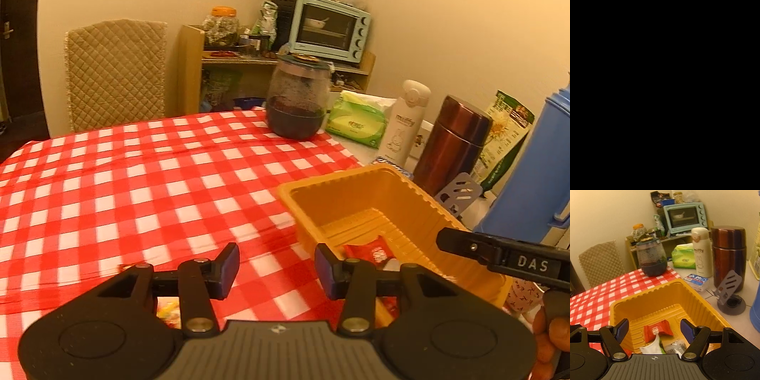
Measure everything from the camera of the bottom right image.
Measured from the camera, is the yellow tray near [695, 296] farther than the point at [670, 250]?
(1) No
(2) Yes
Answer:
1
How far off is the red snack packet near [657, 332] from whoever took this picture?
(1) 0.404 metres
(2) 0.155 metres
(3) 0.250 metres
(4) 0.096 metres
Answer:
3
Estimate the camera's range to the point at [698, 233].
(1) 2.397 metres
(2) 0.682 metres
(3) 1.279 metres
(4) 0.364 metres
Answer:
4
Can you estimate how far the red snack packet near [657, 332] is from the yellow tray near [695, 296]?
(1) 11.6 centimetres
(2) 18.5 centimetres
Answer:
1
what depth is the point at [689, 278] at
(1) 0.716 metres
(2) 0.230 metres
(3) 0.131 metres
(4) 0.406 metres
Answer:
4
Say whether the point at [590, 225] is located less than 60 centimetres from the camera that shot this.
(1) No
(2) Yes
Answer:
1
